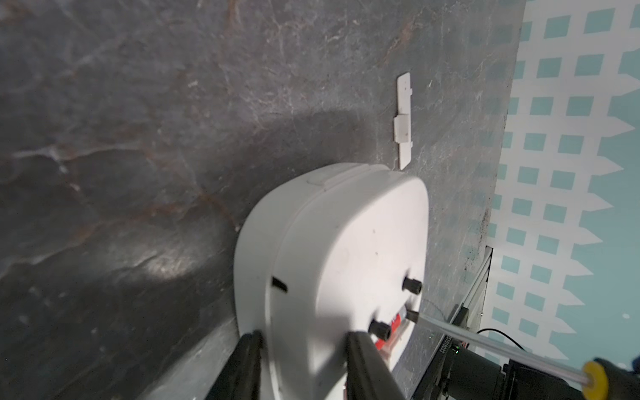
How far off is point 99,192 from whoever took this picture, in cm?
6.5 centimetres
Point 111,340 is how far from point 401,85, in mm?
178 millimetres
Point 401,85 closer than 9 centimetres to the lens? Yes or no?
No
